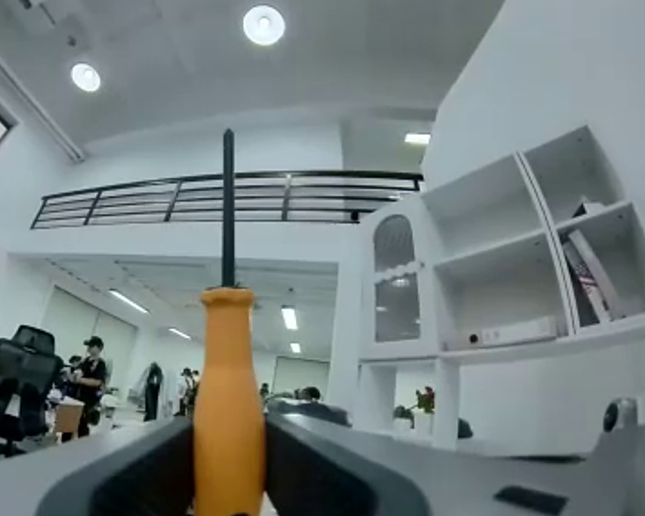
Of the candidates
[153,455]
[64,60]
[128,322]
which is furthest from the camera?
[128,322]

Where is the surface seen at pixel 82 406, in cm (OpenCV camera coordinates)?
(-253.8, 167.3, 199.4)

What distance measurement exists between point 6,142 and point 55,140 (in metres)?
1.05

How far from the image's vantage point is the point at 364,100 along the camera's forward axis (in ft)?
13.76

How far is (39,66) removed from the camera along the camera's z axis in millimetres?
2474

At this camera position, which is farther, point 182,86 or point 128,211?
point 182,86

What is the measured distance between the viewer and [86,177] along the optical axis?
11.716ft

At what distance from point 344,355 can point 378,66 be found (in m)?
3.96

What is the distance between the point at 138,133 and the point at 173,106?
919 millimetres

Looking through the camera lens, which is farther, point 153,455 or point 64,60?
point 64,60

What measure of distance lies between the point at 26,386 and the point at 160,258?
2.00 m

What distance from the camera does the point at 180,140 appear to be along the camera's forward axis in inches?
159.01

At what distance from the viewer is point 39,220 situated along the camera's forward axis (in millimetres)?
3003

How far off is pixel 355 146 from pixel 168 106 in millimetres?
3216

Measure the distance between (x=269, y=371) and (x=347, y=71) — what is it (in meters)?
5.58

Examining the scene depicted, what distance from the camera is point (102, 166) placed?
12.214 ft

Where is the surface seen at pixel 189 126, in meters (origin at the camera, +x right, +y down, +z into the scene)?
(-2.138, -2.365, 4.181)

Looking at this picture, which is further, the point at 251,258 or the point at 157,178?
the point at 157,178

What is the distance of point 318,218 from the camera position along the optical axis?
3237mm

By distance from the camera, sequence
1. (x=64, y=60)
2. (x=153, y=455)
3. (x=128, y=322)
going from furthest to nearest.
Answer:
(x=128, y=322)
(x=64, y=60)
(x=153, y=455)

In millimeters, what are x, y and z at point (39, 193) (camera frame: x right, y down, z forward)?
(-4735, -1312, 3078)

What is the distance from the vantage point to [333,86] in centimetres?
402.9

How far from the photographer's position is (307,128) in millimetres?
4246
